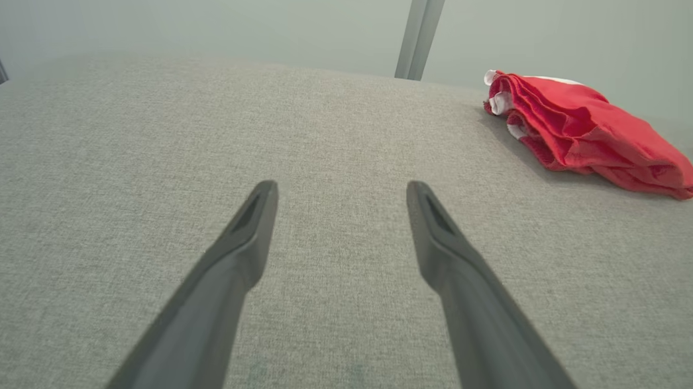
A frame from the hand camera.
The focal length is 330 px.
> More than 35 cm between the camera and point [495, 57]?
Yes
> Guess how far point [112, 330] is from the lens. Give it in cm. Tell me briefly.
The depth of point [112, 330] is 15.2 cm.
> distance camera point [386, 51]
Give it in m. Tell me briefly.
Relative to the camera, point [386, 51] sits at a depth of 0.711 m.
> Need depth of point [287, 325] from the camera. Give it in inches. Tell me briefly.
The camera is separated from point [287, 325] by 6.6 in.
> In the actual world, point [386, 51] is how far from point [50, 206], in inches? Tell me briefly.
Between point [386, 51] and point [50, 206], the distance is 26.5 in.
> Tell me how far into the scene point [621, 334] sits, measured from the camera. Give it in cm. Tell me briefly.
Point [621, 334] sits 19.2 cm from the camera.
